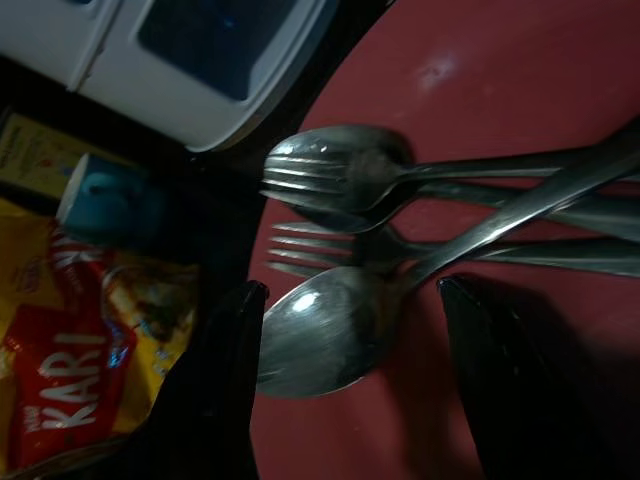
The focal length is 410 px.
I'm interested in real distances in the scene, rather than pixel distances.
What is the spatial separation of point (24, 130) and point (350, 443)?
0.438 meters

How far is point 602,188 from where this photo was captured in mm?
84

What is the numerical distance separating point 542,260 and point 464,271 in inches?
0.73

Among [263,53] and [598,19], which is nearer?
[598,19]

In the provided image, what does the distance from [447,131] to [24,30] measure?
0.238m

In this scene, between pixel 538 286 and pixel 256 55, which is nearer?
pixel 538 286

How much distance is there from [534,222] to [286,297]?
0.071 m

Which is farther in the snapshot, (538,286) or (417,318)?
(417,318)

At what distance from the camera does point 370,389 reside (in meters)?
0.121

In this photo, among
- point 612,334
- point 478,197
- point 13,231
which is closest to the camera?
point 612,334

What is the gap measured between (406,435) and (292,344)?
0.042 m

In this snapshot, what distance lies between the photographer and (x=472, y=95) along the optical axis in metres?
0.120

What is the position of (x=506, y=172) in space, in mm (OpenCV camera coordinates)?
(48, -16, 105)

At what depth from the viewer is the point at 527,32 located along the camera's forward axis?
11.1cm

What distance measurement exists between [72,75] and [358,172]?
0.218 meters

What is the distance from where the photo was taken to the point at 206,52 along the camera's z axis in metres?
0.273

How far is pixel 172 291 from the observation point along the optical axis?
0.263 m

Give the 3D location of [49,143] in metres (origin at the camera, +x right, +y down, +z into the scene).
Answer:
(-0.276, -0.090, 0.405)

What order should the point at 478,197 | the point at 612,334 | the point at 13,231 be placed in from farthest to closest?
1. the point at 13,231
2. the point at 478,197
3. the point at 612,334

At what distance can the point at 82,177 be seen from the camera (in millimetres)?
347

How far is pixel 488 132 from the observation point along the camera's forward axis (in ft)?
0.368

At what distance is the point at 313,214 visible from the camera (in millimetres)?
145

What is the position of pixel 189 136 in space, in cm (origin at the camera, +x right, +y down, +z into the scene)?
(-10.3, -7.4, 31.1)
